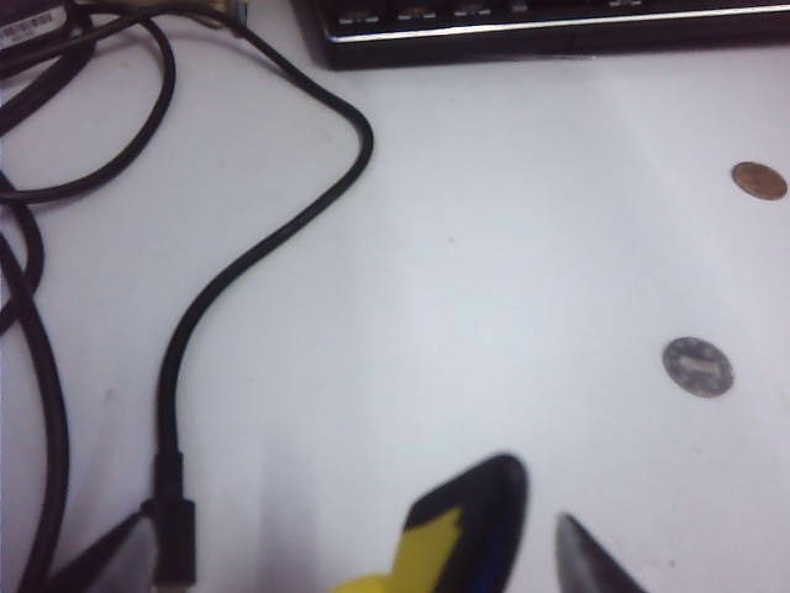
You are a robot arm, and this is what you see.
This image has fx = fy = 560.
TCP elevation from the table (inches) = 1.1
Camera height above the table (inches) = 5.0
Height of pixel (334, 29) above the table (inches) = 0.6
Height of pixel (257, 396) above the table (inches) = 0.0
